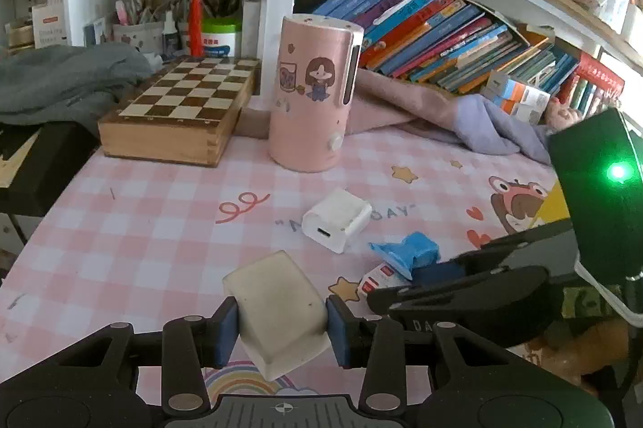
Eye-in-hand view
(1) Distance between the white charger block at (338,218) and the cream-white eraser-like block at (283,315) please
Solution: 155 mm
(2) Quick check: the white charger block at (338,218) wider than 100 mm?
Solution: No
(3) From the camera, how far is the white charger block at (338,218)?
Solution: 280 mm
